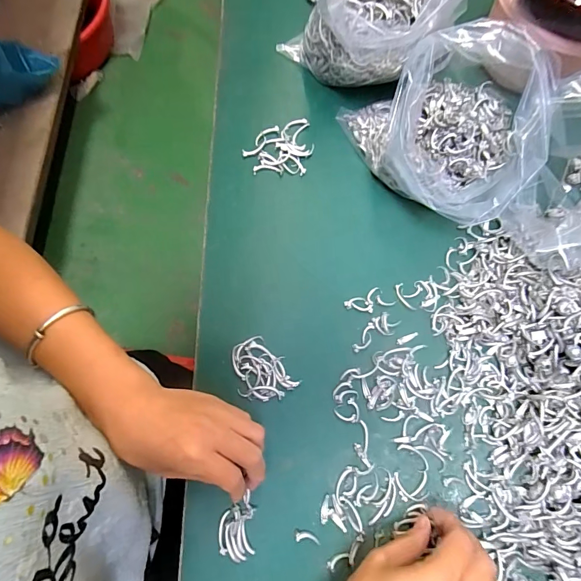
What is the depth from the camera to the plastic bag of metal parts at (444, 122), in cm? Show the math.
Opposite edges: (388, 187), (542, 50)
Real size parallel to the image plane ≈ 19.0 cm
Size in the image = √((542 − 388)² + (187 − 50)²) = 206 px
Focal length ≈ 370 px
Depth = focal length × real size ÷ size in the image = 370 × 19.0 ÷ 206 = 34.1 cm
